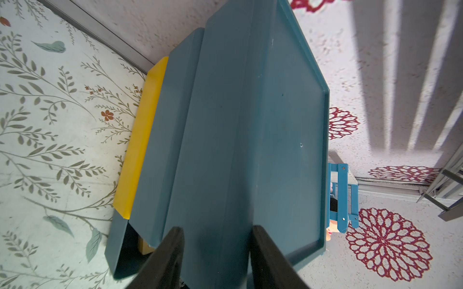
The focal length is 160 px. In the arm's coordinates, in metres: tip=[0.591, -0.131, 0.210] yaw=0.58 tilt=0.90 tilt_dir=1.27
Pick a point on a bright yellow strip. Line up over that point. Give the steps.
Bright yellow strip: pixel (140, 139)
Going straight down, the gripper lands at: (220, 234)
Gap right in the picture ≈ 0.000 m
Gap up in the picture ≈ 0.061 m
Picture right, in the arm's axes = (cos(yaw), sin(yaw)) = (cos(0.58), sin(0.58)) = (0.836, 0.548)
Picture up, in the arm's axes = (-sin(yaw), cos(yaw)) = (-0.548, 0.836)
Move = gap right * picture right + gap up * picture up = 0.000 * (0.836, 0.548) + 0.061 * (-0.548, 0.836) = (-0.033, 0.051) m
Goal = tip + move = (0.591, -0.131) + (-0.033, 0.051) = (0.558, -0.080) m
Distance to move = sqrt((-0.033)^2 + 0.051^2) = 0.061 m
Lined up before moving (within 0.02 m)? 0.061 >= 0.02, so no
